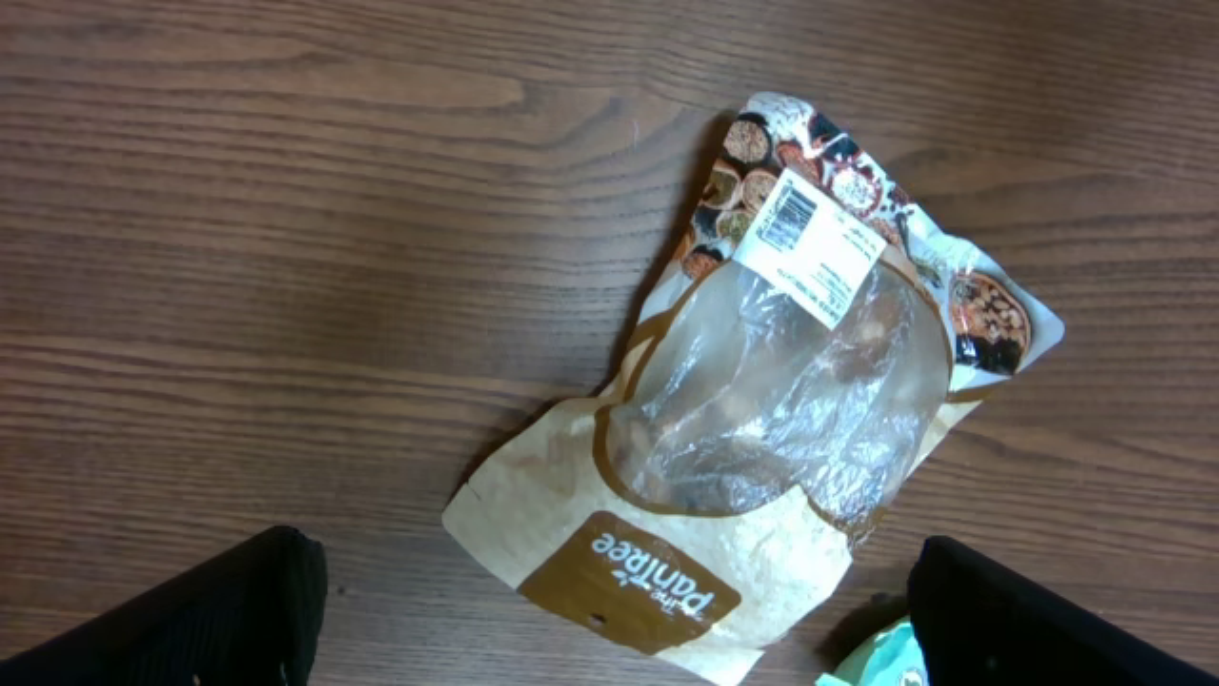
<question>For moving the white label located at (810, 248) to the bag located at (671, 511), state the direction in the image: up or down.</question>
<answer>Down</answer>
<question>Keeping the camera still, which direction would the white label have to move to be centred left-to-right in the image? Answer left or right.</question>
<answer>Left</answer>
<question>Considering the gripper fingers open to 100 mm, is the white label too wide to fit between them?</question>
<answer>No</answer>
